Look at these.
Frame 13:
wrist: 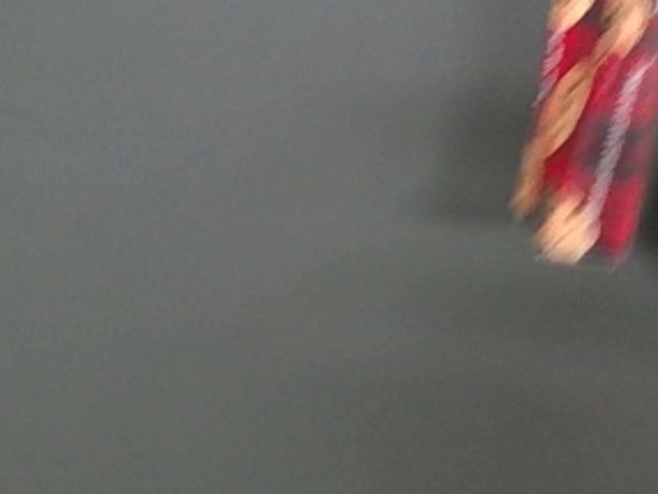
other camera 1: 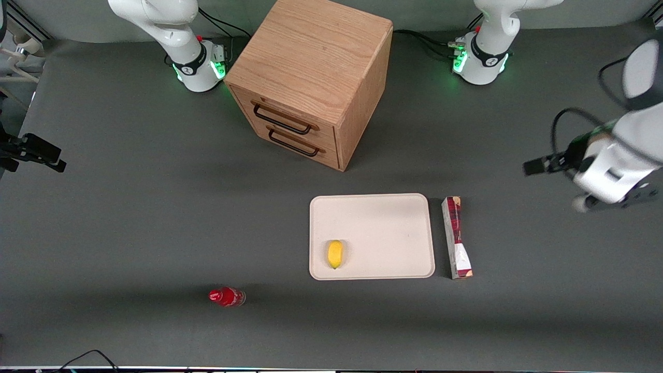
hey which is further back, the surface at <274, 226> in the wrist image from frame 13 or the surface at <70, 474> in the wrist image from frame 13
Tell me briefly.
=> The surface at <70, 474> in the wrist image from frame 13 is further.
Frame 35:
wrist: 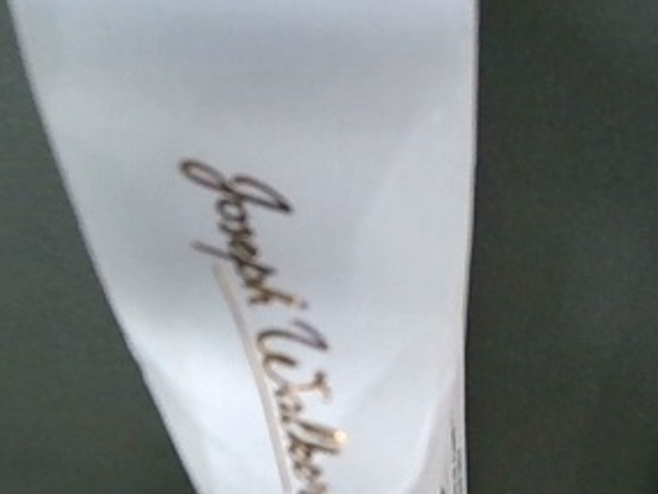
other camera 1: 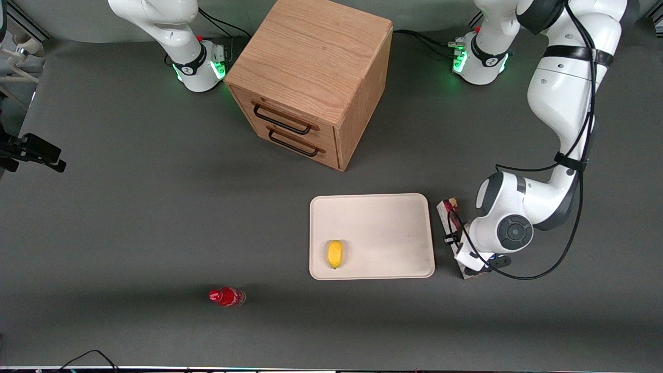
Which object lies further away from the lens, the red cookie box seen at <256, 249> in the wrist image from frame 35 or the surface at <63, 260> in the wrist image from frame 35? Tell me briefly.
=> Probably the surface at <63, 260> in the wrist image from frame 35.
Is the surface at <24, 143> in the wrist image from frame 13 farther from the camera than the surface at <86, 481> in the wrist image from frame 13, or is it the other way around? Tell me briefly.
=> The surface at <86, 481> in the wrist image from frame 13 is deeper.
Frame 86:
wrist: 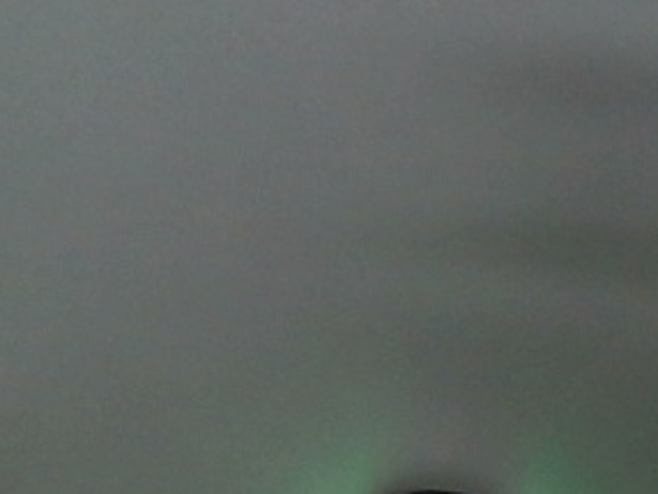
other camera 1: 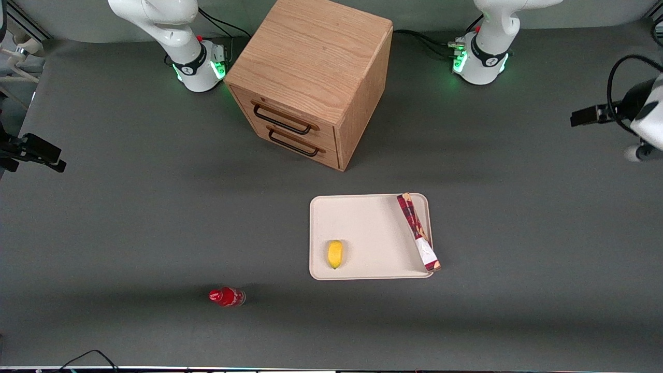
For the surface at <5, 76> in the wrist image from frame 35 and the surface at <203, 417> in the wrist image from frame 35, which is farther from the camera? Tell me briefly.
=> The surface at <5, 76> in the wrist image from frame 35.
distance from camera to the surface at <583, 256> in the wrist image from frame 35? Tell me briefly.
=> Around 17.3 cm.
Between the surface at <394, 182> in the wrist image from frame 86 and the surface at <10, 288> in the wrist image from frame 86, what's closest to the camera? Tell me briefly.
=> That would be the surface at <394, 182> in the wrist image from frame 86.
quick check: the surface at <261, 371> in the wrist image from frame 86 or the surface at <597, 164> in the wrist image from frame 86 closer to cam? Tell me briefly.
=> The surface at <597, 164> in the wrist image from frame 86 is nearer the lens.
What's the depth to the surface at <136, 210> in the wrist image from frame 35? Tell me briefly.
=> The camera is 8.1 cm from the surface at <136, 210> in the wrist image from frame 35.
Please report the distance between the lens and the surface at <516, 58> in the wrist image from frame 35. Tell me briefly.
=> Depth: 16.3 cm.
